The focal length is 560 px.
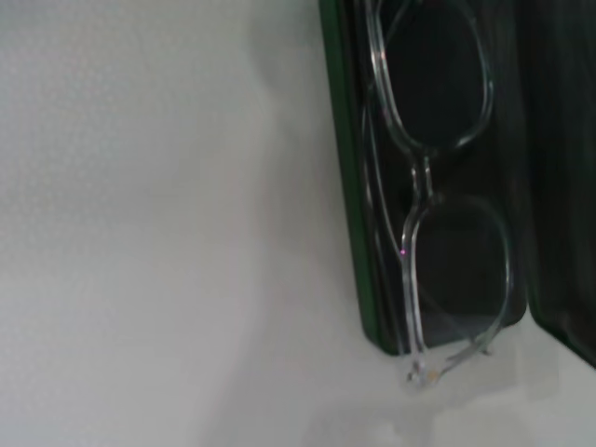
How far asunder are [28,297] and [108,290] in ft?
0.080

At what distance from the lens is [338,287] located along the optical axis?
8.58 inches

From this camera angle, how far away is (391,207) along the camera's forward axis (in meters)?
0.203

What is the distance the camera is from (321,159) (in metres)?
0.212

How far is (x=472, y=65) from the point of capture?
8.26 inches

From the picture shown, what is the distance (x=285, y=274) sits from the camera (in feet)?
0.692

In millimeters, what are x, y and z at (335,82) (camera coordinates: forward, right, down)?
(204, 11, -51)

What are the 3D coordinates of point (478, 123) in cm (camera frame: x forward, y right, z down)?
(21.1, 6.5, -3.8)

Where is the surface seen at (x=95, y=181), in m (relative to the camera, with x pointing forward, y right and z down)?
(0.187, -0.069, -0.014)

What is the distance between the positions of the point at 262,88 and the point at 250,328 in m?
0.087

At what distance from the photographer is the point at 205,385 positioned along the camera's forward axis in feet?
0.673

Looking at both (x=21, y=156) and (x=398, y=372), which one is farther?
(x=398, y=372)

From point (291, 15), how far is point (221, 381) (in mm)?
135

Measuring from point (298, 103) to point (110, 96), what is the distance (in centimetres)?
6.5

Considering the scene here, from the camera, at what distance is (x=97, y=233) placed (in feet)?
0.621

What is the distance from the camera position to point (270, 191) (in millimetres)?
206

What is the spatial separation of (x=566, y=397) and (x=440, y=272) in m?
0.102

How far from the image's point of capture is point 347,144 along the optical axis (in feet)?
0.670

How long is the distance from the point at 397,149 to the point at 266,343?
86 millimetres
